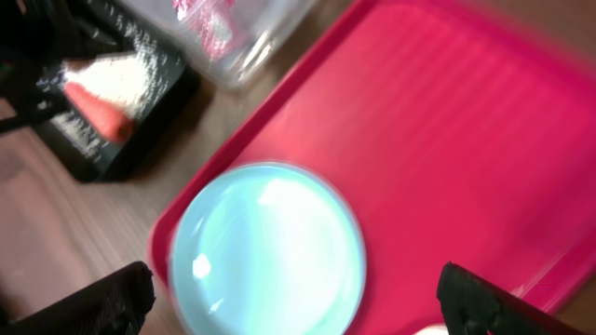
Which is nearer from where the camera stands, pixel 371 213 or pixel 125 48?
pixel 125 48

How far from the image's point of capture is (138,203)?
1.136ft

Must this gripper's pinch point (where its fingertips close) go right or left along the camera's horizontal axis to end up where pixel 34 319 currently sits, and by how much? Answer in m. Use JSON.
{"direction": "left", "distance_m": 0.051}

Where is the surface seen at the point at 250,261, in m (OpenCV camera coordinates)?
(-0.044, 0.093, 0.295)

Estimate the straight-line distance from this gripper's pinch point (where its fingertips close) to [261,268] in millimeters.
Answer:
209

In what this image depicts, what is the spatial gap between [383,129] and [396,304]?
0.523 feet

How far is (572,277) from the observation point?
22.8 centimetres

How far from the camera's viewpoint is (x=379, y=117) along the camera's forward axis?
0.972 ft

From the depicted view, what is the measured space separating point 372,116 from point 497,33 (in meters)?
0.138

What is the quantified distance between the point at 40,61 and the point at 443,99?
0.312 m

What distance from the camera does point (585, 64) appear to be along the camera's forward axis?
26.3cm

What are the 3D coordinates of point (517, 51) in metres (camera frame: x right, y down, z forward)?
(0.205, -0.107, 0.276)

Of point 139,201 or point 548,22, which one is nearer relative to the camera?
point 548,22

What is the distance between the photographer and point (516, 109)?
0.881ft

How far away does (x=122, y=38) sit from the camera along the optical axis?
0.239 meters

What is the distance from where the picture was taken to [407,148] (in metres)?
0.285

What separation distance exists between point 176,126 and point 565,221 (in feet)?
1.267

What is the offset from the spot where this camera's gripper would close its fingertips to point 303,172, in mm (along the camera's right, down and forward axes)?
(8, -29, 190)

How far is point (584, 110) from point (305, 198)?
25.2cm

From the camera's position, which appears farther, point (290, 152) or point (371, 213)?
point (290, 152)

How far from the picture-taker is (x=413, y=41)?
0.995ft

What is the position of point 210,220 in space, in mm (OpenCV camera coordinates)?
(-87, 55, 312)

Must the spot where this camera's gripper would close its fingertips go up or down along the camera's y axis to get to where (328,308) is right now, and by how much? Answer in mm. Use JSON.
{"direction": "down", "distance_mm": 91}

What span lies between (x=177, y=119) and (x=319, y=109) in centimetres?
16.9

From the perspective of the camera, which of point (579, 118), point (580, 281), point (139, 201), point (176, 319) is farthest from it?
point (139, 201)

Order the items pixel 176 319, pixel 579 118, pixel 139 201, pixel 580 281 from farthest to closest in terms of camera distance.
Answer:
pixel 139 201
pixel 176 319
pixel 579 118
pixel 580 281

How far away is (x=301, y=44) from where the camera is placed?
0.335m
